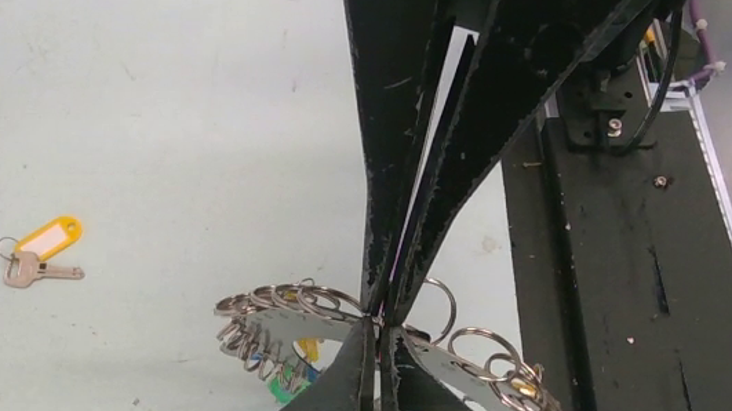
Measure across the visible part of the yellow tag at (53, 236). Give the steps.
Physical size ≈ 3.9 cm
Edge pixels: (29, 251), (79, 222)
Apparent size = √((79 - 29)² + (251 - 222)²) = 58 px
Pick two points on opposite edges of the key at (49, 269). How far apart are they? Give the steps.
Physical size ≈ 5.4 cm
Edge pixels: (6, 269), (80, 269)
Apparent size = 80 - 6 = 74 px
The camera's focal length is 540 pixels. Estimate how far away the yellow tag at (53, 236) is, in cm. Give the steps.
Distance from the camera = focal length × physical size / apparent size = 540 × 3.9 / 58 = 36.3 cm
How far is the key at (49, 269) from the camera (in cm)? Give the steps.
Distance from the camera = focal length × physical size / apparent size = 540 × 5.4 / 74 = 39.4 cm
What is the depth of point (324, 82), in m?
0.449
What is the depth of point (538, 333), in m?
0.369
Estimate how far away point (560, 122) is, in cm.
43.1
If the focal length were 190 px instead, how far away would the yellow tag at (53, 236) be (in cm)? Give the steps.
Distance from the camera = focal length × physical size / apparent size = 190 × 3.9 / 58 = 12.8 cm
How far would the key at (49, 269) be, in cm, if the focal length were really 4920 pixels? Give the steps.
Distance from the camera = focal length × physical size / apparent size = 4920 × 5.4 / 74 = 359.0 cm
